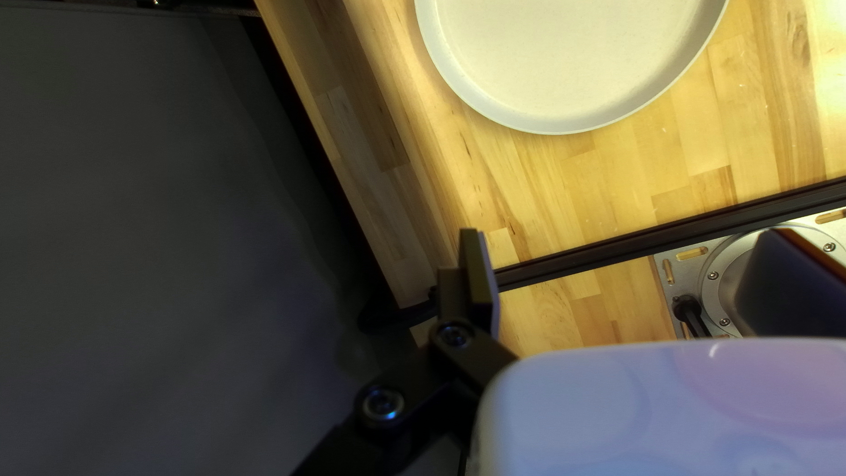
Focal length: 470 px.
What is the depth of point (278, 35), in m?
0.463
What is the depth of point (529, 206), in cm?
48.3
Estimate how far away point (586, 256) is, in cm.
48.5
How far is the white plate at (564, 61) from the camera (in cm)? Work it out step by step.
Actual size: about 21.4 cm
Edge pixels: (436, 67), (688, 67)
Size in pixels = 688 - 436 = 252 px
Depth = focal length * actual size / size in pixels = 470 * 21.4 / 252 = 39.9 cm
